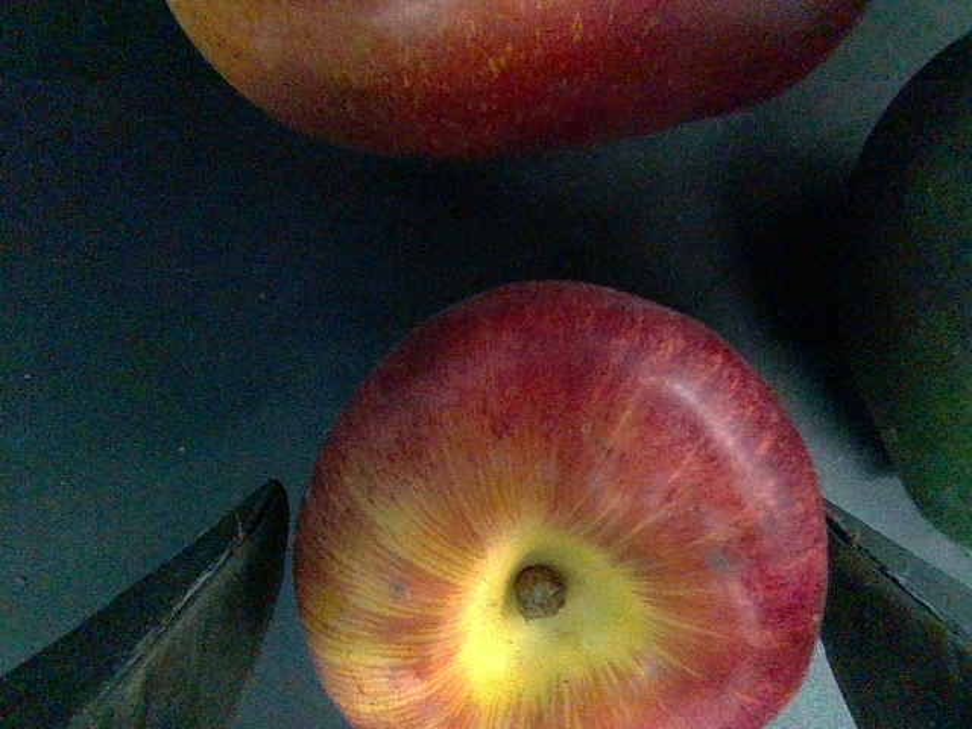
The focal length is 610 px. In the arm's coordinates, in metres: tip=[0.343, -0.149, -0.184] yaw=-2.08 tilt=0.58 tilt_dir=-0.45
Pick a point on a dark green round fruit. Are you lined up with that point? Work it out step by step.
Dark green round fruit: at (927, 304)
Spot straight below the gripper: (533, 507)
Offset right in the picture: about 0.055 m
Offset up in the picture: about 0.032 m
Picture right, in the arm's axes = (cos(yaw), sin(yaw)) = (cos(-2.08), sin(-2.08)) = (-0.487, -0.873)
Picture up, in the arm's axes = (-sin(yaw), cos(yaw)) = (0.873, -0.487)
Move = offset right * picture right + offset up * picture up = 0.055 * (-0.487, -0.873) + 0.032 * (0.873, -0.487) = (0.001, -0.064) m
Target = tip + move = (0.343, -0.149) + (0.001, -0.064) = (0.344, -0.213) m
Distance to move = sqrt(0.001^2 + (-0.064)^2) = 0.064 m
Lined up (within 0.02 m)? 0.064 >= 0.02, so no
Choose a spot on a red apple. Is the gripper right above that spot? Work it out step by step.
Red apple: at (609, 439)
Spot straight below the gripper: (533, 507)
Offset right in the picture: about 0.007 m
Offset up in the picture: about 0.013 m
Picture right, in the arm's axes = (cos(yaw), sin(yaw)) = (cos(-2.08), sin(-2.08)) = (-0.487, -0.873)
Picture up, in the arm's axes = (-sin(yaw), cos(yaw)) = (0.873, -0.487)
Move = offset right * picture right + offset up * picture up = 0.007 * (-0.487, -0.873) + 0.013 * (0.873, -0.487) = (0.008, -0.012) m
Target = tip + move = (0.343, -0.149) + (0.008, -0.012) = (0.351, -0.161) m
Distance to move = sqrt(0.008^2 + (-0.012)^2) = 0.014 m
Lined up (within 0.02 m)? 0.014 < 0.02, so yes
